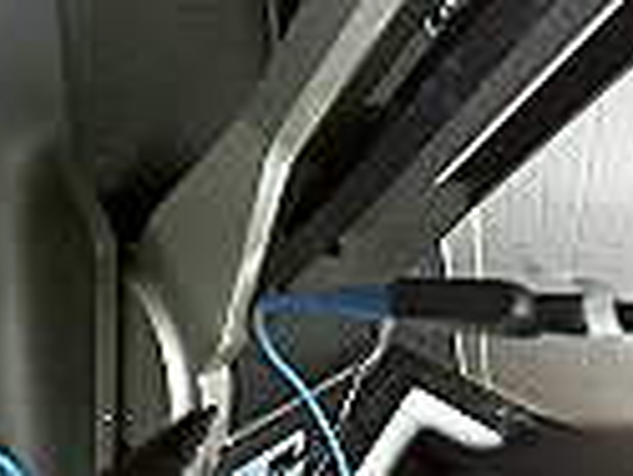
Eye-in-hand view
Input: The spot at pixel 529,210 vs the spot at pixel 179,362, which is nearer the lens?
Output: the spot at pixel 179,362
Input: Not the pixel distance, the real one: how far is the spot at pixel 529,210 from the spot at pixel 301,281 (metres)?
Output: 1.065 m
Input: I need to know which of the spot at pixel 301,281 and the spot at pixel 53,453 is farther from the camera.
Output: the spot at pixel 53,453
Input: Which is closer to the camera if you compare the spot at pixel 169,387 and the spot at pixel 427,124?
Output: the spot at pixel 427,124
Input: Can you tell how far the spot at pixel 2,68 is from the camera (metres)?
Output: 0.200 m
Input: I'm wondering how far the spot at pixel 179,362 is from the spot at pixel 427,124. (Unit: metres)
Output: 0.150 m
